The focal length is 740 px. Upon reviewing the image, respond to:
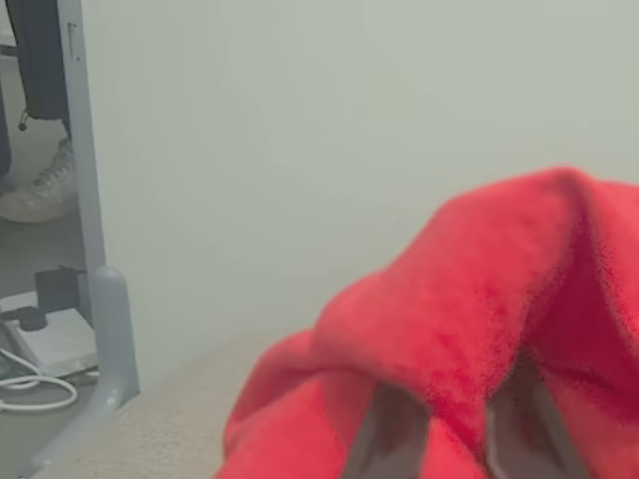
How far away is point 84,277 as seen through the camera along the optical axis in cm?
128.6

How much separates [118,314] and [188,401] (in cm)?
48.1

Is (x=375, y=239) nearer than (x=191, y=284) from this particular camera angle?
Yes

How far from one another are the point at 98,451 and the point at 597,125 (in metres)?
0.47

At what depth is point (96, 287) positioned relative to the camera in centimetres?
91.1

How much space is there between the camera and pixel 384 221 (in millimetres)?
749

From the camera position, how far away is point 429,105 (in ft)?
2.27

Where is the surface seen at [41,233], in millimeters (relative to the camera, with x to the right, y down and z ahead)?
(-547, -6, 1625)

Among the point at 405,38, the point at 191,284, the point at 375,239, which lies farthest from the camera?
the point at 191,284

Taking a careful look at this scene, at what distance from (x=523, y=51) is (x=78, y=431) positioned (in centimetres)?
64.0

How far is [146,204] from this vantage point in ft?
2.81

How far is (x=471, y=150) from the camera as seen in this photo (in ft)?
2.26

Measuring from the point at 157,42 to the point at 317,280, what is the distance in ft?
0.91

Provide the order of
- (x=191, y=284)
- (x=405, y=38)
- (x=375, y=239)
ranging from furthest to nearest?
(x=191, y=284)
(x=375, y=239)
(x=405, y=38)

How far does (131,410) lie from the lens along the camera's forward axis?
47.3cm

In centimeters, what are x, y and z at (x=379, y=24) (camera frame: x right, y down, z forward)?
(5.6, -19.2, 68.5)

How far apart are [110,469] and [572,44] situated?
487mm

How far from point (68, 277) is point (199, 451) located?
36.76 inches

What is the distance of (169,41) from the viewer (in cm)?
77.2

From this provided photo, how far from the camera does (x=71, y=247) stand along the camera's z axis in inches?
61.21

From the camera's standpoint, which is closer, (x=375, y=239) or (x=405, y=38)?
(x=405, y=38)

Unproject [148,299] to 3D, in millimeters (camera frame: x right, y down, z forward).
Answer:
(-193, 72, 905)
